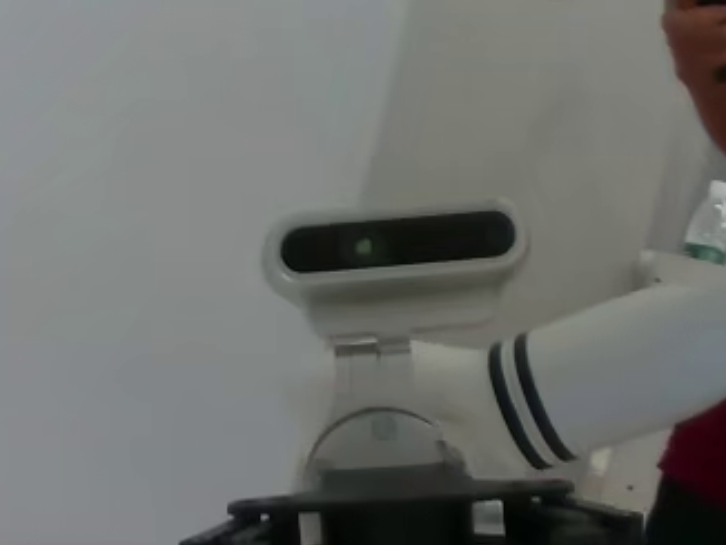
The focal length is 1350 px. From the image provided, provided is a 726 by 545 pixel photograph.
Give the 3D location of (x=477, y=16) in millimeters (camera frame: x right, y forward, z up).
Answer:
(143, 1706, 320)

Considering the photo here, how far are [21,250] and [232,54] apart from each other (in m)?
0.195

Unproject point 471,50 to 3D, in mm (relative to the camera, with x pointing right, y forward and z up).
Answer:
(134, 1698, 278)

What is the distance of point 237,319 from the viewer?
924 millimetres

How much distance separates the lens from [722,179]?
1.775m

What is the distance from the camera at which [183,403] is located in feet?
3.040

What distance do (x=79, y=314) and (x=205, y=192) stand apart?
12.0 centimetres

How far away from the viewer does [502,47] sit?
67.11 inches

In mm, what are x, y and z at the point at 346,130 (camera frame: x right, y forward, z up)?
(-11, 917, 97)

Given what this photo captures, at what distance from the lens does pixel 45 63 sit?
89.2cm

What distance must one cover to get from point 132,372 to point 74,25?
0.238 metres

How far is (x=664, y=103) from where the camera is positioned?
170.7cm

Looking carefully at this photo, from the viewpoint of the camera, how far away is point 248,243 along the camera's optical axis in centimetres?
92.1

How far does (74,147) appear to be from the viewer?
0.900m

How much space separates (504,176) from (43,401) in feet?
2.998

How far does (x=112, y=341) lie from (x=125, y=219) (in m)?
0.085

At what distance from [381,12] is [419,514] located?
18.08 inches

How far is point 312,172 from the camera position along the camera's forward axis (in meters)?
0.918
